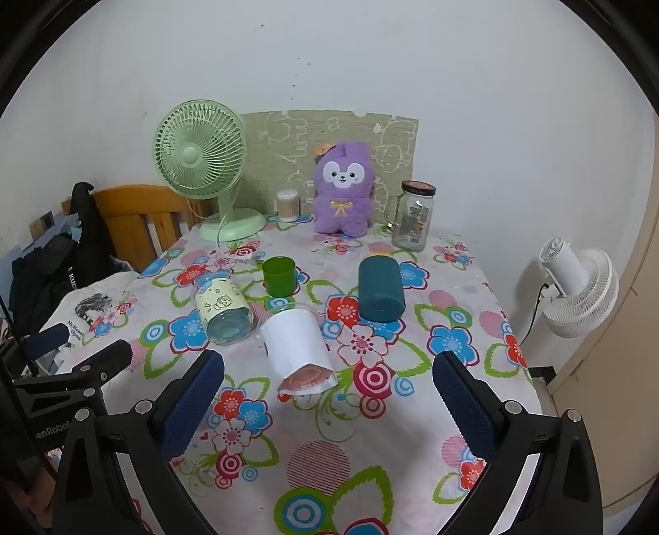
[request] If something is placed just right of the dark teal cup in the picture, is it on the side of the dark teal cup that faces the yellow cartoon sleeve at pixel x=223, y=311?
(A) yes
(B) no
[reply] B
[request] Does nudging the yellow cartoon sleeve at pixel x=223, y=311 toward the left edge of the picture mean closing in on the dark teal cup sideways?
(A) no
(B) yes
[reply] A
